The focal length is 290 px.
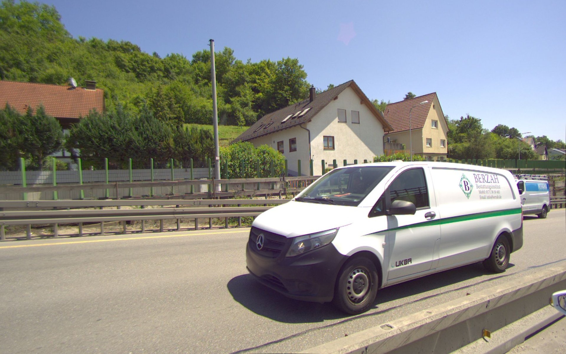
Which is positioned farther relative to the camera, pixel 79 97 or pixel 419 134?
pixel 419 134

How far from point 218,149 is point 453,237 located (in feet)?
54.5

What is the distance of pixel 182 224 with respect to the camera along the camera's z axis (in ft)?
31.2

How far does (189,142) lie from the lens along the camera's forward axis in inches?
693

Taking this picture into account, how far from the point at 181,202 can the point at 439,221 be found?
7.20 metres

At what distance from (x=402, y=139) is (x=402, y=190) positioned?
4092 centimetres

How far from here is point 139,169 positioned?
16.8 metres

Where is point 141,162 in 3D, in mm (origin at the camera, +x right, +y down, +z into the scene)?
(-8424, -924, 17075)

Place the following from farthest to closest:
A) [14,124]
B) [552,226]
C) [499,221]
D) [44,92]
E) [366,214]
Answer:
[44,92] > [14,124] > [552,226] > [499,221] > [366,214]

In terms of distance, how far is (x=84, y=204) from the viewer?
25.1 feet

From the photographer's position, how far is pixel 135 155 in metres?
16.1

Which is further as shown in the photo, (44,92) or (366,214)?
(44,92)

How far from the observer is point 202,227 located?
9.31m

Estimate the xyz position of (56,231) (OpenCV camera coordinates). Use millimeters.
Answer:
(-6038, 1334, 7652)

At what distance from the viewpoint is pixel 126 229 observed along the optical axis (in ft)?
27.9

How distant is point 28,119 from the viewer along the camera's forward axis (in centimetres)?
1406

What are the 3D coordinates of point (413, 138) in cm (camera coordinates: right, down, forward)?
(1854, -560, 4205)

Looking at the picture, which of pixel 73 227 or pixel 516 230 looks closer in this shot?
pixel 516 230

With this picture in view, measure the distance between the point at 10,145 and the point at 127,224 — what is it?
9.83 meters

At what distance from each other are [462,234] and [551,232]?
25.5 feet

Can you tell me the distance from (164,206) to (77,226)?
8.30 ft

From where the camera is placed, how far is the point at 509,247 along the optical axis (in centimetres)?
540

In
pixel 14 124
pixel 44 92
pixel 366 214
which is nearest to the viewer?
pixel 366 214
